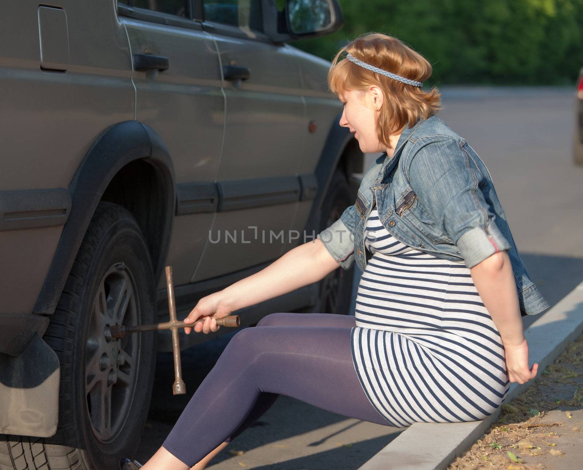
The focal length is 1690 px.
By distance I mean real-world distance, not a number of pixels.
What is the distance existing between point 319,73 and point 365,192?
12.8 ft

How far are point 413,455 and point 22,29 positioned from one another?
5.26 feet

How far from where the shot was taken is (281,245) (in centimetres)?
851

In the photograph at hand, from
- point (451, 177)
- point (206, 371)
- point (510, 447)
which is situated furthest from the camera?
point (206, 371)

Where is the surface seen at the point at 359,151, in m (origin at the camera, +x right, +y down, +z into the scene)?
(0.39, -0.48, 9.80)

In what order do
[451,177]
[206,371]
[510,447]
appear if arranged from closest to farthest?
1. [451,177]
2. [510,447]
3. [206,371]

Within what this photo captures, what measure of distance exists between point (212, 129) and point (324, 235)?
1.42m

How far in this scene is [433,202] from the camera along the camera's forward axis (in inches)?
175

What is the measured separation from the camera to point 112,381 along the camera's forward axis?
5.93m

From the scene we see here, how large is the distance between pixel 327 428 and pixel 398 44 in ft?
9.36

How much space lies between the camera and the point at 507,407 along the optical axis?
5873 mm

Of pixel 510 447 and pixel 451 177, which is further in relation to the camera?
pixel 510 447

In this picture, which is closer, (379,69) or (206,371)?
(379,69)

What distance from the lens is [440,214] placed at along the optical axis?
4.44m

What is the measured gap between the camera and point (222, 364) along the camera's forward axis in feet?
15.8

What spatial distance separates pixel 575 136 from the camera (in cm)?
2522

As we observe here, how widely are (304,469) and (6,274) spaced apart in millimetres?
2161

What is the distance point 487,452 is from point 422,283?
649 millimetres

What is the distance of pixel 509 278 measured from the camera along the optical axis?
4.32 meters

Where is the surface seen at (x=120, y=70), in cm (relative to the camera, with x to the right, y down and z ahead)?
(-57, -55, 564)

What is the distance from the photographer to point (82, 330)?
5.29m

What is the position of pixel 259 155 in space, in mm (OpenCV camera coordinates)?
(-143, -359, 7666)

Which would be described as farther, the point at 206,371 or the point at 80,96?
the point at 206,371
